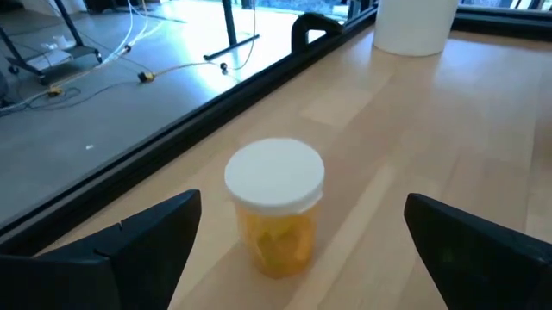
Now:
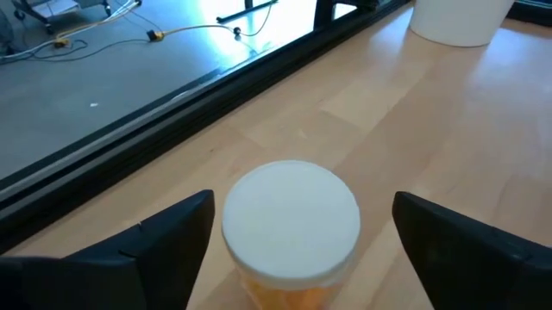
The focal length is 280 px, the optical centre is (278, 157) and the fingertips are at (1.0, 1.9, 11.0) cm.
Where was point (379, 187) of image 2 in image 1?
[353, 168]
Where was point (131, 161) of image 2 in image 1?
[134, 175]
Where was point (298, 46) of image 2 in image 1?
[278, 67]
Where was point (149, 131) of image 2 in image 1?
[147, 149]
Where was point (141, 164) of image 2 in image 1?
[145, 175]
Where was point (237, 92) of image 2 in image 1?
[227, 109]
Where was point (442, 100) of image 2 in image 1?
[404, 99]
